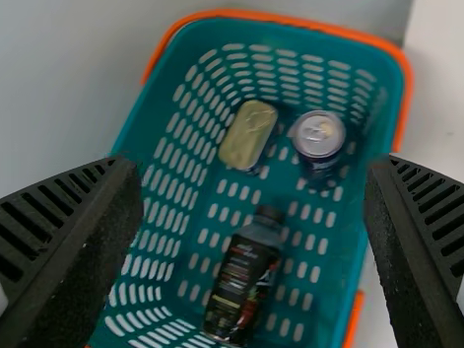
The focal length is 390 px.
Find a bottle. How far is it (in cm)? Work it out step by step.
Pixel: (246, 275)
Edges: (220, 340), (272, 208)
Apparent span = √((272 − 220)² + (340 − 208)²) = 142 px
Actual span ≈ 16.0 cm
Distance = focal length × actual span / apparent span = 390 × 16.0 / 142 = 43.9 cm
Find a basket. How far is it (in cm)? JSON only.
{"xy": [172, 186], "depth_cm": 47.8}
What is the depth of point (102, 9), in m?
0.447
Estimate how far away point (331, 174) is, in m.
0.489
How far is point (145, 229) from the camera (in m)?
0.446
